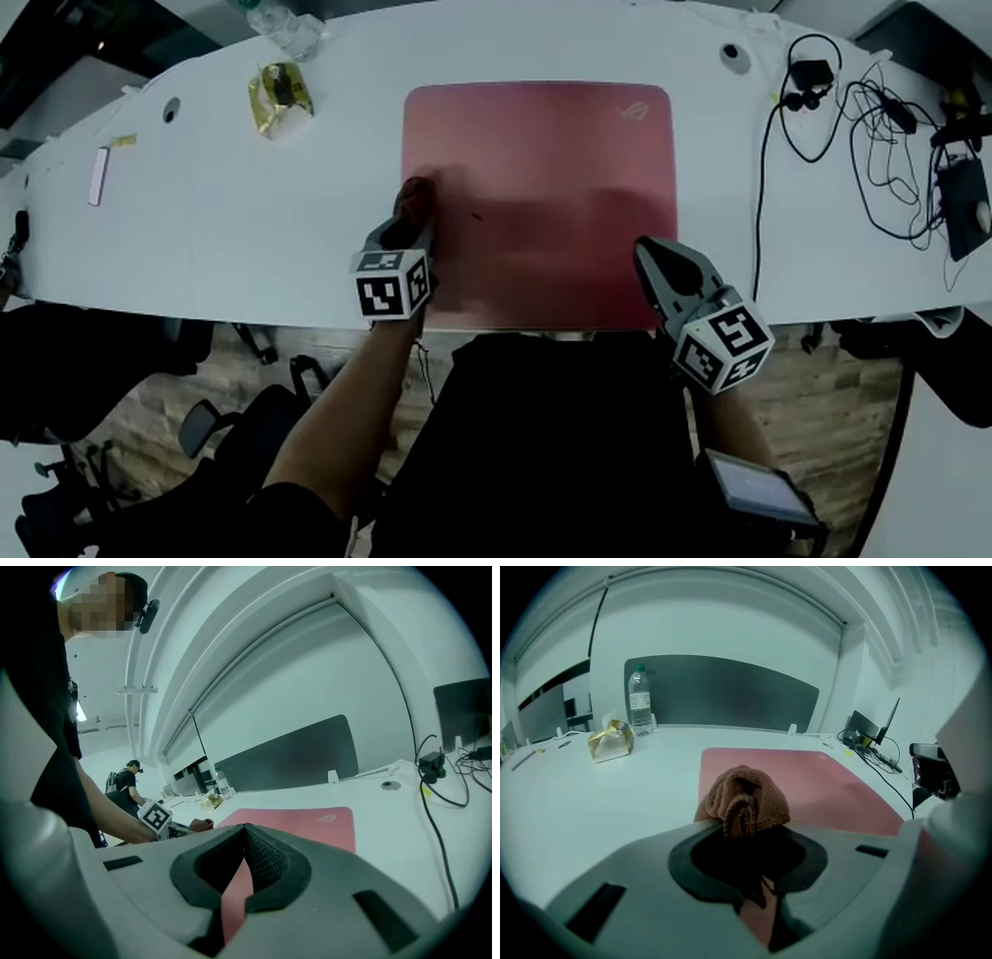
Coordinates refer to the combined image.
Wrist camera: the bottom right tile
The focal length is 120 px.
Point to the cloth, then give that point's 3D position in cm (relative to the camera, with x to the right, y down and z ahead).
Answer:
[744,800], at (-0.1, 2.8, 8.1)

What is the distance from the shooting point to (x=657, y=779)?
0.17m

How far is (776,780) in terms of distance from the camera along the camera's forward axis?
21.7 centimetres

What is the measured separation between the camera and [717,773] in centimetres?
21.0

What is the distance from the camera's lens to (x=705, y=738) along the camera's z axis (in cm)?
33.9

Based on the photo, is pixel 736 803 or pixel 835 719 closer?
pixel 736 803

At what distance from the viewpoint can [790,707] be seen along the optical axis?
46.3 centimetres

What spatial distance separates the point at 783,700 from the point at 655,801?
51.7 centimetres

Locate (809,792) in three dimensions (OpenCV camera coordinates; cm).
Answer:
(11.9, 6.0, 19.9)

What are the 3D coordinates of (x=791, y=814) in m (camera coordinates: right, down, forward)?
(0.066, 0.077, 0.153)

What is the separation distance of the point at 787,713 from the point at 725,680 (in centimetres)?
29.5

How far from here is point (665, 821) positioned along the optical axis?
0.374ft

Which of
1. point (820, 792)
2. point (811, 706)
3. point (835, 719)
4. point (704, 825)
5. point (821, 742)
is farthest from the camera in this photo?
point (835, 719)

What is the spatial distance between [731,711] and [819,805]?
39.6 centimetres

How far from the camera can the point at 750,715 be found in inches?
17.29

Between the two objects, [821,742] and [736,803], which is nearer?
[736,803]

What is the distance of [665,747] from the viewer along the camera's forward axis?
0.26 meters

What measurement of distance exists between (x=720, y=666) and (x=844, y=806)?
50.1 centimetres
